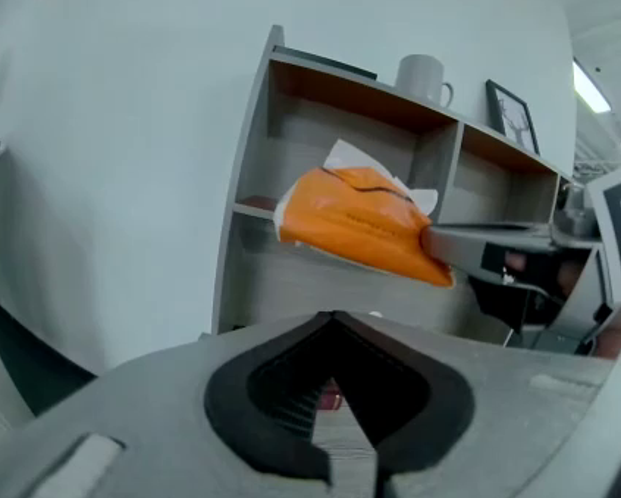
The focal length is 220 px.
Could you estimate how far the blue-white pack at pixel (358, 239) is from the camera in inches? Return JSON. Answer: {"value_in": null}
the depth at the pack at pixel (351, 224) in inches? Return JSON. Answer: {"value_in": 6.5}
